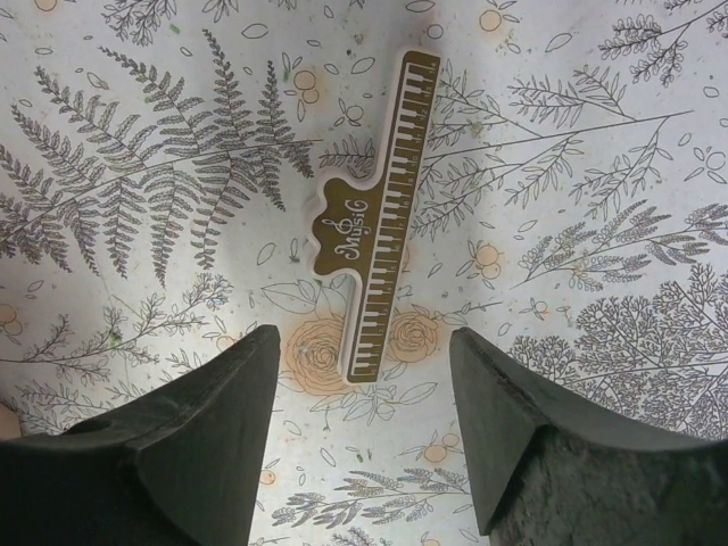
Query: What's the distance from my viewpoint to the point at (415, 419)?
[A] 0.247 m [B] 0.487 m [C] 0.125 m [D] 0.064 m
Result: A
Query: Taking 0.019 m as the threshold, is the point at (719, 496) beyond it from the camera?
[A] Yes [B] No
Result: A
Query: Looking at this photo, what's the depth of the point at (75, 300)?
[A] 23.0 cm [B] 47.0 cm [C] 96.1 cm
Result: A
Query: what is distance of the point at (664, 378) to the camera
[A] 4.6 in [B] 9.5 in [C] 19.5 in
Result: B
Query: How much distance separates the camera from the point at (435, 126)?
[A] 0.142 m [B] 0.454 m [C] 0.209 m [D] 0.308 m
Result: C
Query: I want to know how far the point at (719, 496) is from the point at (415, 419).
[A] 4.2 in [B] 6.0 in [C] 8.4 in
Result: C
